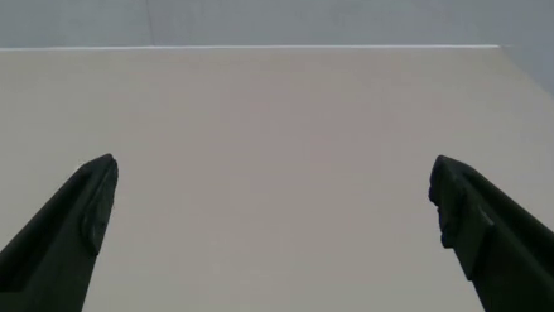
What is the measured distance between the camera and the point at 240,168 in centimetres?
47.1

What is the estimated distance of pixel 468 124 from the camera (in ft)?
1.794

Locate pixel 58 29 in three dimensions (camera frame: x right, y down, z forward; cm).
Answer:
(-39.1, -22.6, 71.7)

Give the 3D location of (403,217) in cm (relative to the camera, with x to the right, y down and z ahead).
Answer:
(12.7, 6.3, 42.3)

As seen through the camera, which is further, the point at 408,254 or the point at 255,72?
the point at 255,72

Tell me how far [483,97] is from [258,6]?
1.231ft

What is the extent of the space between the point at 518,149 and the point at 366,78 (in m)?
0.219

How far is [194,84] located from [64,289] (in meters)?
0.543

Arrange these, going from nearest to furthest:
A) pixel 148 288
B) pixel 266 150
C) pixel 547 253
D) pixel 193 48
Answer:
pixel 547 253 < pixel 148 288 < pixel 266 150 < pixel 193 48

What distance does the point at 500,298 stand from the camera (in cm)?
9.1

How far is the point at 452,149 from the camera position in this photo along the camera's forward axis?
50.5 cm

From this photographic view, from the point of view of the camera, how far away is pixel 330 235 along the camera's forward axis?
1.328ft

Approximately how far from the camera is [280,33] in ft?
2.380

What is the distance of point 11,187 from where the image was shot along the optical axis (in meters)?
0.442

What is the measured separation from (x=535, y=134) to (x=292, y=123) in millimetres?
303

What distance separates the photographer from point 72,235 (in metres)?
0.086

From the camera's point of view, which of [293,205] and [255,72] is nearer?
[293,205]

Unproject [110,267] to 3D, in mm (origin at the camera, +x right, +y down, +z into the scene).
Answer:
(-156, 104, 368)

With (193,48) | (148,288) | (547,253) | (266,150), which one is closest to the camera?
(547,253)

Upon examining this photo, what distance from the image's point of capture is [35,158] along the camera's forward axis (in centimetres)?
47.8

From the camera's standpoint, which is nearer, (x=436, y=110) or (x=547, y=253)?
(x=547, y=253)

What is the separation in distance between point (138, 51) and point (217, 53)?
0.135 m

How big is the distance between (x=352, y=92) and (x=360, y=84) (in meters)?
0.027
